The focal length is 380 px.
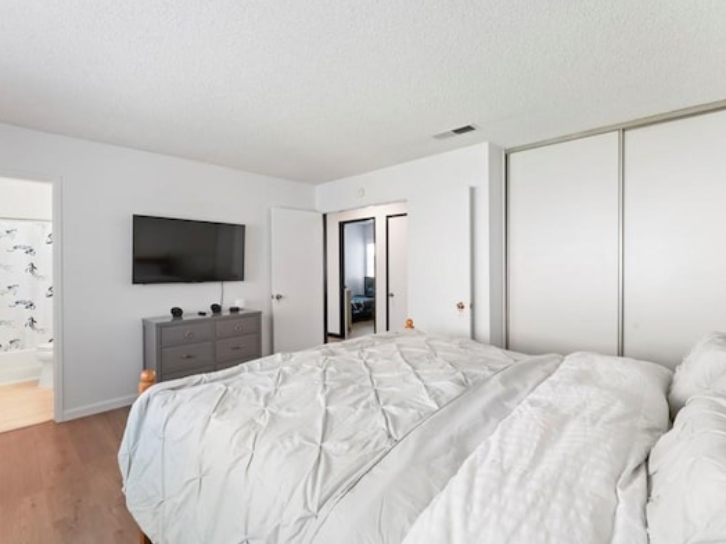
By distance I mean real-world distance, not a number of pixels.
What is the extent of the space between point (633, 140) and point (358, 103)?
6.97 feet

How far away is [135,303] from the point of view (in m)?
3.52

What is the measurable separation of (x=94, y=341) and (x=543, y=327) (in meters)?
3.94

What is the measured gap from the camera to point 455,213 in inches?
138

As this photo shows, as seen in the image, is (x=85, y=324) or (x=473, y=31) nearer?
(x=473, y=31)

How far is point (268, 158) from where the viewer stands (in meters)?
3.81

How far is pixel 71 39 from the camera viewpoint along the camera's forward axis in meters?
1.77

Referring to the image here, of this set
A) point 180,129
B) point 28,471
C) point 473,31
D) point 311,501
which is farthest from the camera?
point 180,129

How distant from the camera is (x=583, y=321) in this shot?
3.17m

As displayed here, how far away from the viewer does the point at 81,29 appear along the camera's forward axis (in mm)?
1697

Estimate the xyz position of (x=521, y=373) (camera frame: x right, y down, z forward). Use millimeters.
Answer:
(791, 504, 1903)

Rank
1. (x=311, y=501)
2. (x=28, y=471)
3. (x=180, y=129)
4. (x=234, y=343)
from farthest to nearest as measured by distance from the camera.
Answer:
(x=234, y=343), (x=180, y=129), (x=28, y=471), (x=311, y=501)

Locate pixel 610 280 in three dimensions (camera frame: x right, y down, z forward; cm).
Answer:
(196, 7, 303)

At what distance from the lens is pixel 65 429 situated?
2933 mm

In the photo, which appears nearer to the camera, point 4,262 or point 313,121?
point 313,121

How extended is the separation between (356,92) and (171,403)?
1.99 metres

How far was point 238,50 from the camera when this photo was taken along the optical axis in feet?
6.19

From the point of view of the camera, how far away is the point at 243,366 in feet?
6.55

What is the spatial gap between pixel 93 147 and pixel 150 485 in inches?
118

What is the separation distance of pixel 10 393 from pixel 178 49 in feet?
12.8

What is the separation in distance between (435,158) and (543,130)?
3.30 ft

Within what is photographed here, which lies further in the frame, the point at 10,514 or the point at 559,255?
the point at 559,255

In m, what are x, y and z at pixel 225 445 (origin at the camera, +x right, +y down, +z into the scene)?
(-0.47, 0.59, 1.28)
